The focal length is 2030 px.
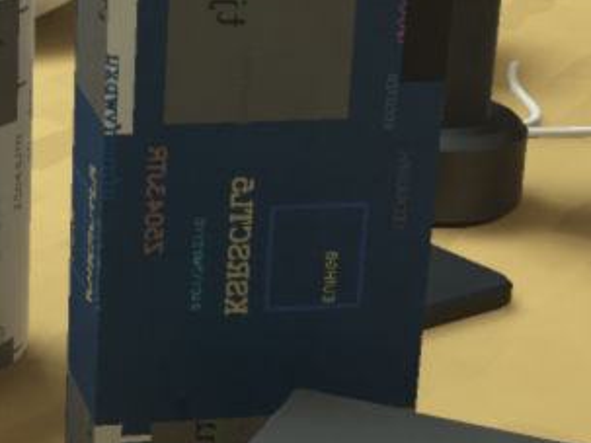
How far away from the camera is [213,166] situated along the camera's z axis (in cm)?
49.1

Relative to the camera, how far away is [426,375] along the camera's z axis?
0.63 m

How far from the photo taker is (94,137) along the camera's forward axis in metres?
0.49

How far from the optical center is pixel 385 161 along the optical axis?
50.4cm

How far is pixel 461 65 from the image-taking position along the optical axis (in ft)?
2.44

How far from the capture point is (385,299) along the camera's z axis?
517 mm
